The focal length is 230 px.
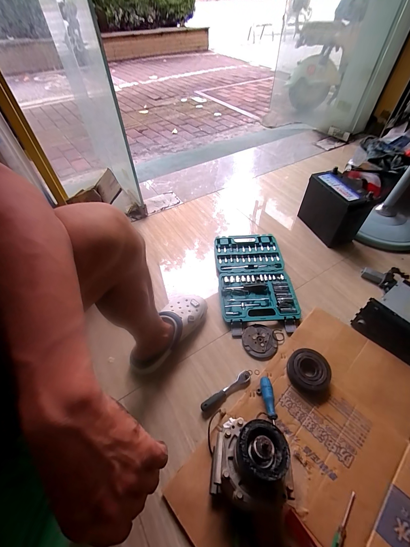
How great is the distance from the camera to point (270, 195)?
1.210 metres

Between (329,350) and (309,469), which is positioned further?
(329,350)

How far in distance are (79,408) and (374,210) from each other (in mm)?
1173

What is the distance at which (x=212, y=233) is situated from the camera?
102.3cm

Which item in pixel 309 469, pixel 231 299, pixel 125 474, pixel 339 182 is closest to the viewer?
pixel 125 474

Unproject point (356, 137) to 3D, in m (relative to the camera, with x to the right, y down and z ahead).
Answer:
(1.021, -0.917, 1.579)

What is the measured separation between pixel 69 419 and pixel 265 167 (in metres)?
1.511

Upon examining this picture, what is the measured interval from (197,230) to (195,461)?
2.576 ft

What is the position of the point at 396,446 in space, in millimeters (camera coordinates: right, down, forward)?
(418, 379, 512)

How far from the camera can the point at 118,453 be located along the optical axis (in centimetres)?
19.2

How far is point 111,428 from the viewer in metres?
0.190

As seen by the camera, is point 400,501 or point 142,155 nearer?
point 400,501

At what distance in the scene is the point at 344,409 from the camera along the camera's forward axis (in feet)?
1.846

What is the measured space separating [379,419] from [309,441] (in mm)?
177

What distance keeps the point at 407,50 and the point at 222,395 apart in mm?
2113

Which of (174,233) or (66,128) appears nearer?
(174,233)

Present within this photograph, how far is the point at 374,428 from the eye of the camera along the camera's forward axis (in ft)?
1.762

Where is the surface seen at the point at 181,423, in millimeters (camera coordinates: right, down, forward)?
(-57, 367, 574)

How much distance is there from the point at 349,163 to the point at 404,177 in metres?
0.376

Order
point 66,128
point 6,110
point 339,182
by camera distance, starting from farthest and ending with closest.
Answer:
point 66,128 > point 339,182 > point 6,110

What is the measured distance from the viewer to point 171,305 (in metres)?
0.707

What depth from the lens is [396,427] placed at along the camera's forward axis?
0.536 m

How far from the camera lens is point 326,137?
1.600 m
